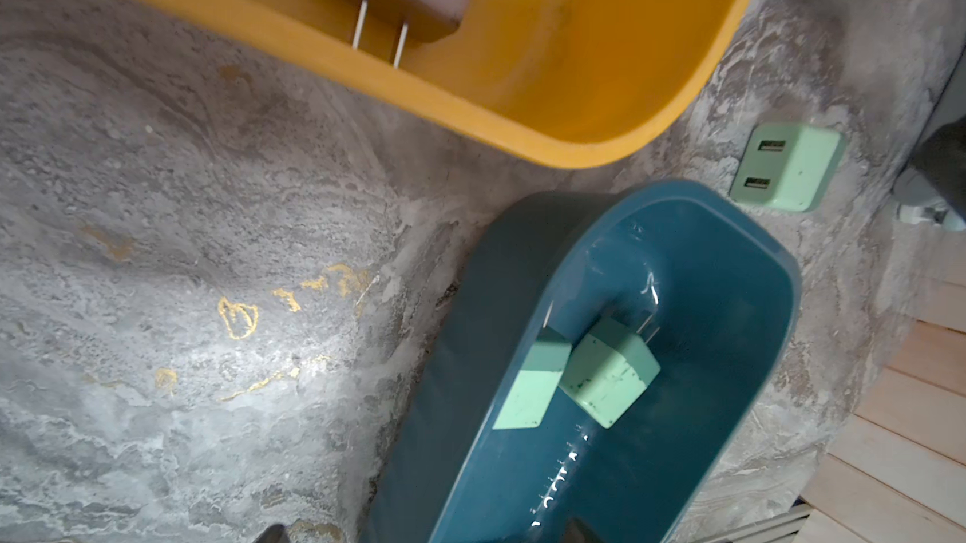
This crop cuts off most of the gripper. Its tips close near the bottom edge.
**Question:** By how much should the gripper move forward to bring its tips level with the dark blue plastic storage bin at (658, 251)?
**Answer:** 128 millimetres.

**Question:** Gripper needs to face the dark blue plastic storage bin. What's the shift across and up/down?
**Answer:** 119 millimetres right, then 26 millimetres up.

**Question:** how far sideways is the mint green plug at (613, 368) from the tool tip
**Answer:** 95 millimetres right.

**Question:** Determine if the end effector, advanced 200 millimetres along its pointing direction, would still be short of the mint green plug at (613, 368).
**Answer:** No.

